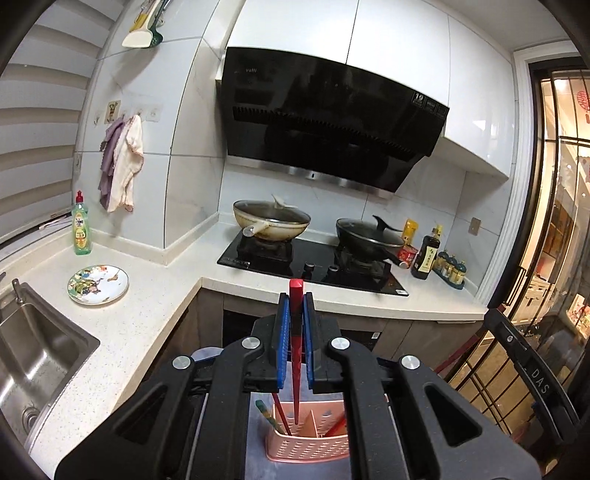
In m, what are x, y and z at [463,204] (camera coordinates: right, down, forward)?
(1.069, -0.224, 1.146)

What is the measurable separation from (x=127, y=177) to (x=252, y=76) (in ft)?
1.827

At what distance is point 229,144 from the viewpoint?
994 mm

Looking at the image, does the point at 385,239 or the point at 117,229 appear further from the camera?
the point at 385,239

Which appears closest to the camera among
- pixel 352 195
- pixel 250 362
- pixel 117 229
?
pixel 250 362

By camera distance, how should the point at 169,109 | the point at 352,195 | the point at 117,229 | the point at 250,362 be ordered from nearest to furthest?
the point at 250,362 < the point at 169,109 < the point at 117,229 < the point at 352,195

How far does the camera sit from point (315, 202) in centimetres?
119.8

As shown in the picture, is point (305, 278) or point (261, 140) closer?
point (305, 278)

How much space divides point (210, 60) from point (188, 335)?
0.941 meters

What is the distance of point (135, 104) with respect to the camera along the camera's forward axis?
1.632 ft

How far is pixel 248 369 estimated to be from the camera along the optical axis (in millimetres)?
70

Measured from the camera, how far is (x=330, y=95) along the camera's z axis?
27.70 inches

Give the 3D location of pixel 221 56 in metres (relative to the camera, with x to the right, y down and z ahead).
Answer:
(-0.282, -0.698, 0.623)

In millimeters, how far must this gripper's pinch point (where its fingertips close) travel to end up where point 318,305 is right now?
606

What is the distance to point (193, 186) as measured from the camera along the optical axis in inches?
31.62

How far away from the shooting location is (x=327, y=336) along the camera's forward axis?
0.291 feet

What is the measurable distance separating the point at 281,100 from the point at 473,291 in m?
1.318

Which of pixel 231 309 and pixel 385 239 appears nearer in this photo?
pixel 231 309

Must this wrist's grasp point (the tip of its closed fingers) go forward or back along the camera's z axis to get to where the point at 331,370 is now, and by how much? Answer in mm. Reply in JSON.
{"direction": "back", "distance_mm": 60}

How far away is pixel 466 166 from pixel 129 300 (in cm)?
163.9

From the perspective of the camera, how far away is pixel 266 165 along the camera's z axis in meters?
1.086

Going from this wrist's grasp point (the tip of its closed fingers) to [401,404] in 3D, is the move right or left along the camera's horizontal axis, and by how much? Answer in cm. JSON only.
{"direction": "right", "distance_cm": 3.6}

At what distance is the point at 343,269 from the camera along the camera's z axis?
0.933 metres

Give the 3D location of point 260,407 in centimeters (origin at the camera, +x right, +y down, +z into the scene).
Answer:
(-3.6, 17.0, 18.1)

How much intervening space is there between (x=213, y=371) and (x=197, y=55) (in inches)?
30.64

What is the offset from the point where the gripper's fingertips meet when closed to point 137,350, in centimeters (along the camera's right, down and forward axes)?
(-32.1, 19.0, 20.5)

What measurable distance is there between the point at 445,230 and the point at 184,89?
5.106 ft
